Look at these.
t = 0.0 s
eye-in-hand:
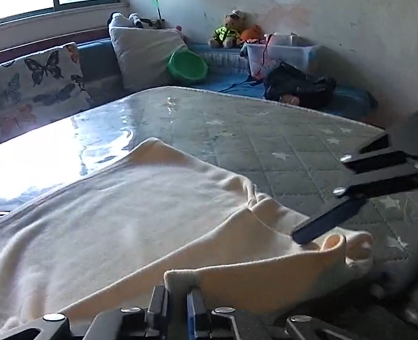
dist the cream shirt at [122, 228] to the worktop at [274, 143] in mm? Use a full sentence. The cream shirt at [122, 228] and the worktop at [274, 143] sit about 268 mm from each other.
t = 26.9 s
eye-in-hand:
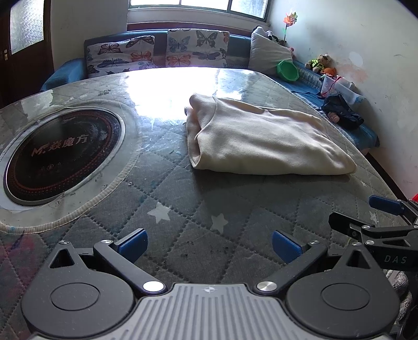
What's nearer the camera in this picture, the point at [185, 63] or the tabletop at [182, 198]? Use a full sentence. Looking at the point at [185, 63] and the tabletop at [182, 198], what sits nearer the lens is the tabletop at [182, 198].
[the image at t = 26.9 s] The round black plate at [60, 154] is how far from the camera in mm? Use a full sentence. The round black plate at [60, 154] lies at roughly 230 mm from the camera.
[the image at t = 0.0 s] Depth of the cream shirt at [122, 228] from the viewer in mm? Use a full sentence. The z-distance from the camera to the cream shirt at [122, 228] is 313 mm.
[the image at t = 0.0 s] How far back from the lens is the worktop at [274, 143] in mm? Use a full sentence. Relative to the camera, the worktop at [274, 143] sits at a depth of 497 mm.
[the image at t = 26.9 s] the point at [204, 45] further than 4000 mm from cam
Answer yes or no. No.
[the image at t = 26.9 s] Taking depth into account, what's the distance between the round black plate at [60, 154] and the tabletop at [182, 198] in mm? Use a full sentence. The tabletop at [182, 198] lies at a distance from the round black plate at [60, 154] of about 209 mm.
